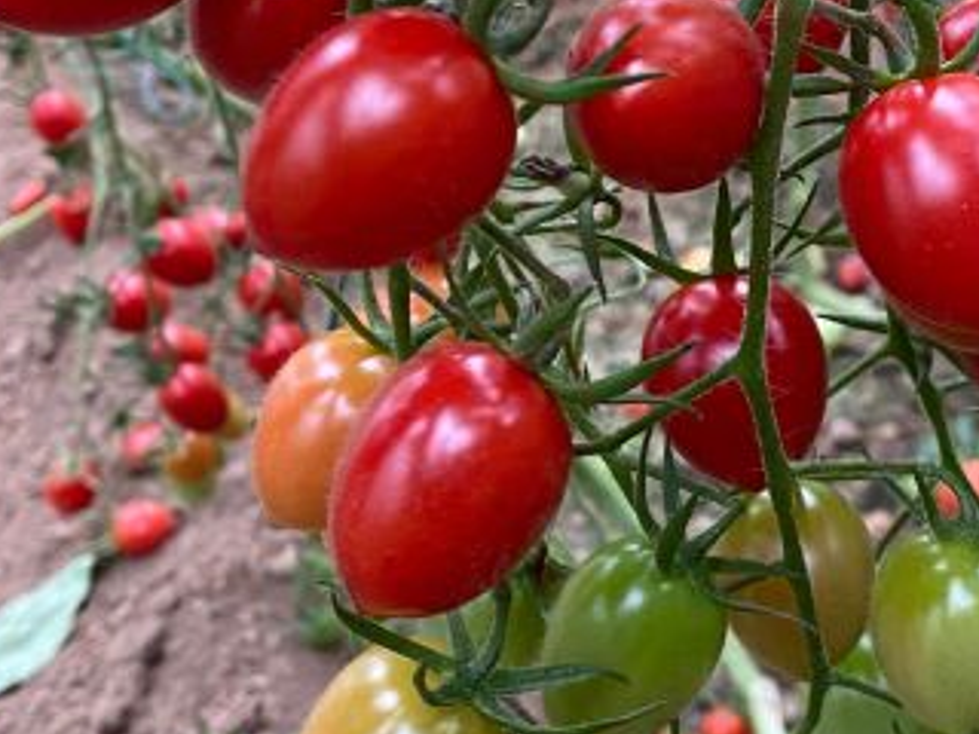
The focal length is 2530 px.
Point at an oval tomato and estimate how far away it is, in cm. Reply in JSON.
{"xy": [377, 145], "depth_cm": 32.1}
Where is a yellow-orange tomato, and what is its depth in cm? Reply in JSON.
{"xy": [313, 423], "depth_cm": 41.1}
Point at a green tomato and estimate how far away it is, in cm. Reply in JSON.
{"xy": [956, 628], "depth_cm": 39.8}
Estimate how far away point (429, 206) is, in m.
0.328
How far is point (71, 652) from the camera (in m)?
0.993
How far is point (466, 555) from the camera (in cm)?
35.1
